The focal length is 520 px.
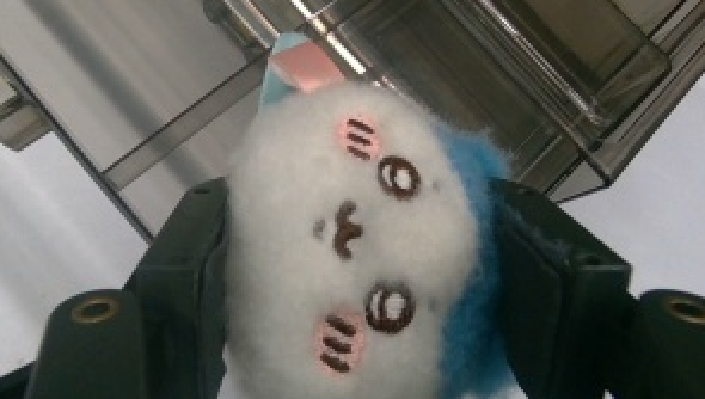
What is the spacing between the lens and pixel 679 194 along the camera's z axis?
268 mm

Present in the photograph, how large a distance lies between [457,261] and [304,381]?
2.6 centimetres

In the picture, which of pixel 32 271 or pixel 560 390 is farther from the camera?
pixel 32 271

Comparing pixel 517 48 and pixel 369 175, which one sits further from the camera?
pixel 517 48

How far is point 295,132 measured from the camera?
0.075 m

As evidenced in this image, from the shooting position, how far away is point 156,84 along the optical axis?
20.6cm

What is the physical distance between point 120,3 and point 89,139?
2.44 inches

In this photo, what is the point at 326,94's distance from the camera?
81mm

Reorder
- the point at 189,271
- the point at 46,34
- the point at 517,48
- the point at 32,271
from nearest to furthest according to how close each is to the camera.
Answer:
the point at 189,271, the point at 517,48, the point at 32,271, the point at 46,34

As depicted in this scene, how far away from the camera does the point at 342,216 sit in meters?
0.068

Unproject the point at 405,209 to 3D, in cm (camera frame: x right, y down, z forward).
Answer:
(0.7, 0.1, 7.0)

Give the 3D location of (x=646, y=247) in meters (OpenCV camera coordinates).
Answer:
(0.138, 0.022, 0.255)

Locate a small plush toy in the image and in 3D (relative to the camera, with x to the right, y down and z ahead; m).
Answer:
(352,268), at (0.000, 0.009, 0.067)

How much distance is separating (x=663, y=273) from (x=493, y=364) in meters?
0.217

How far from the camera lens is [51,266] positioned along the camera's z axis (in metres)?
0.179

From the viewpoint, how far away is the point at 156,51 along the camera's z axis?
20.9 cm

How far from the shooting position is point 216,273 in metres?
0.071

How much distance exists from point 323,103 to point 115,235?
0.141 meters
